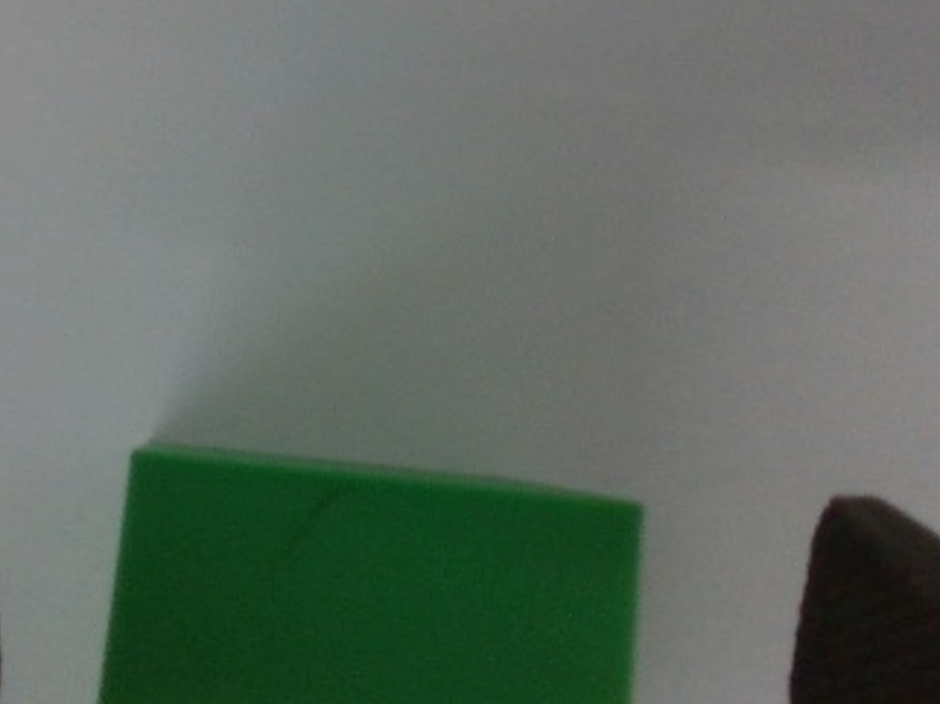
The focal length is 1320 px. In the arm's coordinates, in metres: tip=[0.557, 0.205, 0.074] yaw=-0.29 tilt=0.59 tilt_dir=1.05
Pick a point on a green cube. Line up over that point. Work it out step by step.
Green cube: pixel (369, 614)
Where the gripper would land: (351, 607)
Gap right in the image ≈ 0.002 m
Gap up in the image ≈ 0.000 m
Image right, in the arm's axes = (cos(yaw), sin(yaw)) = (cos(-0.29), sin(-0.29)) = (0.958, -0.286)
Image up, in the arm's axes = (-sin(yaw), cos(yaw)) = (0.286, 0.958)
Move = gap right × image right + gap up × image up = 0.002 × (0.958, -0.286) + 0.000 × (0.286, 0.958) = (0.002, -0.001) m
Goal = tip + move = (0.557, 0.205) + (0.002, -0.001) = (0.559, 0.204) m
Distance to move = √(0.002² + (-0.001)²) = 0.002 m
Already lined up (within 0.02 m)? 0.002 < 0.02, so yes
